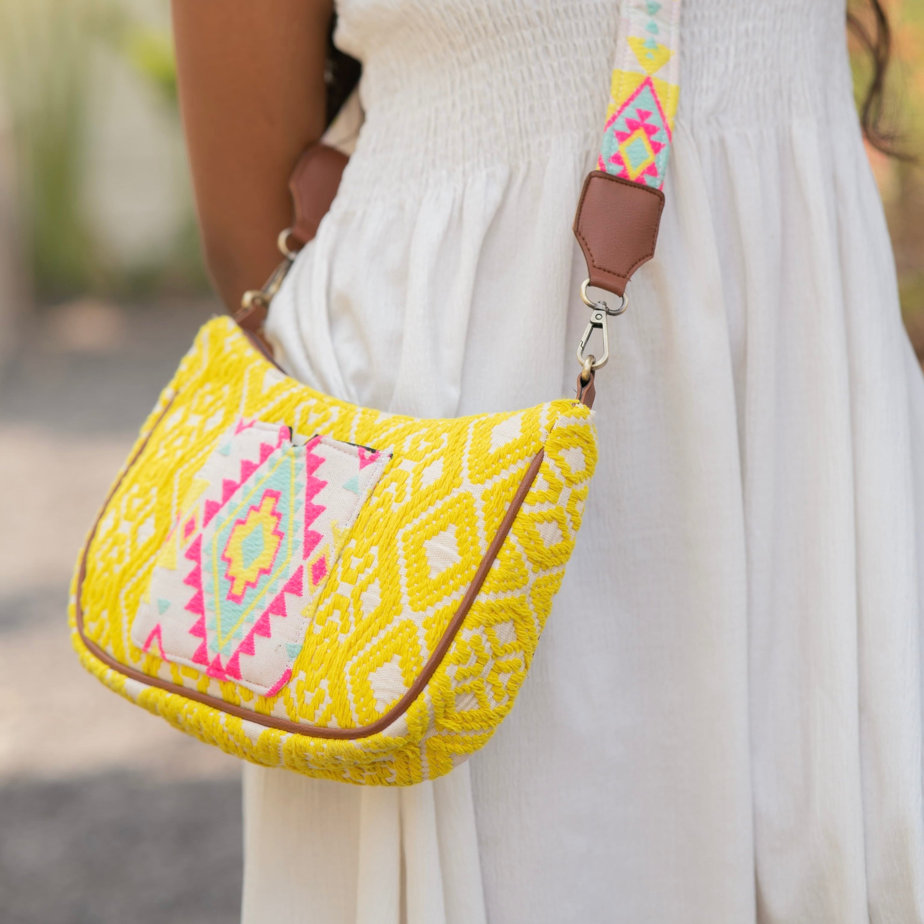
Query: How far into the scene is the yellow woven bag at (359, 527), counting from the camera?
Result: 28.6 inches.
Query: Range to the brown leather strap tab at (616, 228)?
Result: 29.2 inches.
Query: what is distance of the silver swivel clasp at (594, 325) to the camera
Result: 29.0 inches.
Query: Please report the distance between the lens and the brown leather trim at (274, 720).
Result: 28.5 inches.
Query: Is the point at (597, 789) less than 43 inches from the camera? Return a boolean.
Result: True
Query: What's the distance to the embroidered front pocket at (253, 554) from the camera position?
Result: 29.7 inches.
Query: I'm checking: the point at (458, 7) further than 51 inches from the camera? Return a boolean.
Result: False
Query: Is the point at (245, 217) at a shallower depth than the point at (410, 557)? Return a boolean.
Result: False
